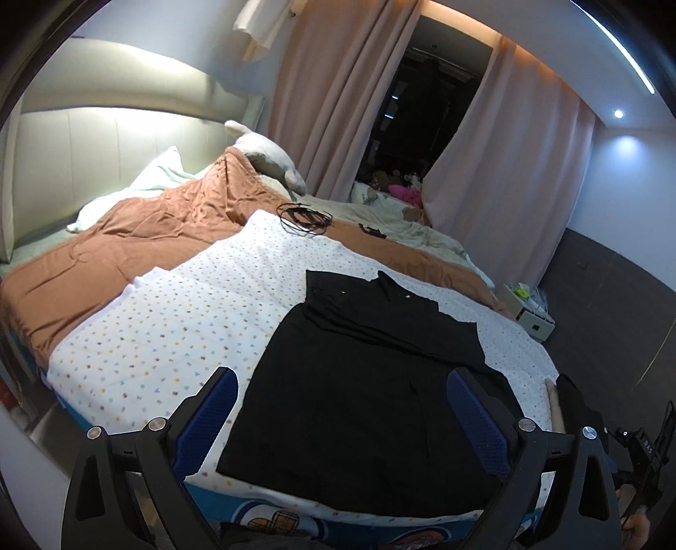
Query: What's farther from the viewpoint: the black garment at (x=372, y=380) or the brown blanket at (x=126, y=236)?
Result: brown blanket
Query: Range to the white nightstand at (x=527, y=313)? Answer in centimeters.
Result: 143.7
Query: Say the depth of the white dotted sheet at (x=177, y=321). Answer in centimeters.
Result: 39.2
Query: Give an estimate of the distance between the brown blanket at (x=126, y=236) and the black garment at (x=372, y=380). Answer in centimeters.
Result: 75.6
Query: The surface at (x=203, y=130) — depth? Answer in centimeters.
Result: 101.9
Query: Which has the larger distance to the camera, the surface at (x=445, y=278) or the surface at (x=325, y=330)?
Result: surface at (x=445, y=278)
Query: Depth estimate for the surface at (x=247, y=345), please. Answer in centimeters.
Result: 41.6
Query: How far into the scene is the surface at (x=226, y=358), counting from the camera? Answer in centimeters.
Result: 37.3
